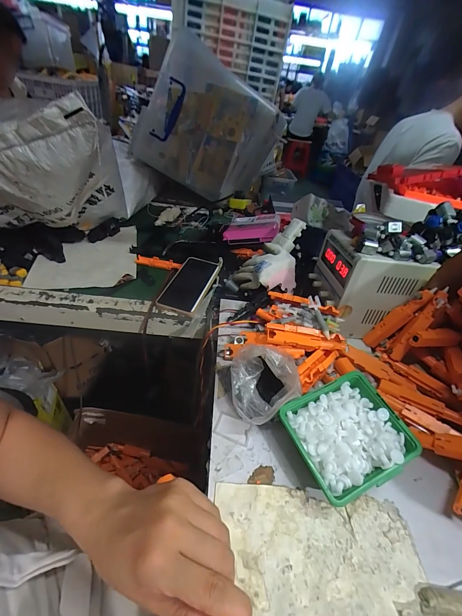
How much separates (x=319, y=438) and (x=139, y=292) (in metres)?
0.419

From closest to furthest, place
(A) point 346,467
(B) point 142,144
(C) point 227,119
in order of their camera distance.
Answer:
(A) point 346,467 < (C) point 227,119 < (B) point 142,144

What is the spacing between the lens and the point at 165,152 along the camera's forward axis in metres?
0.820

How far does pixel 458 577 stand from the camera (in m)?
0.280

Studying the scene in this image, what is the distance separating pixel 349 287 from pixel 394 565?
321 millimetres

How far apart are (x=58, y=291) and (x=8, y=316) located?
9.3 centimetres

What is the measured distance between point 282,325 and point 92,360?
0.782m

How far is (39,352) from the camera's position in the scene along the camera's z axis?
0.818m

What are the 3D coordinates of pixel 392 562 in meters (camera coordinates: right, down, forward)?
(0.159, 0.251, 0.283)

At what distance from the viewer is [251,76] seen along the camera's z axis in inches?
41.18

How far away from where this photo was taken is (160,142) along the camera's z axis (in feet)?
2.615

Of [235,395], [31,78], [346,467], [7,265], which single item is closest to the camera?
[346,467]

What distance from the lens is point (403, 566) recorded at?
282 millimetres

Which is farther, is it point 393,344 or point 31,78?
point 31,78

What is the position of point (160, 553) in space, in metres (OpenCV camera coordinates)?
(-0.044, 0.155, 0.180)

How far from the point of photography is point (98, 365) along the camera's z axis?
100.7cm

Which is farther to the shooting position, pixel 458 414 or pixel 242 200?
pixel 242 200

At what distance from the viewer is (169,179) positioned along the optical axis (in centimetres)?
87.6

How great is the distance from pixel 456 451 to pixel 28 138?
2.293 ft

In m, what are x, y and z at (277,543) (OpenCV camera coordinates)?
(0.046, 0.232, 0.282)

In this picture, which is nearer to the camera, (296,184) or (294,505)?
(294,505)

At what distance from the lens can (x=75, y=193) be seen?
535 mm

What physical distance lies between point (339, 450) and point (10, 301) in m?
0.559
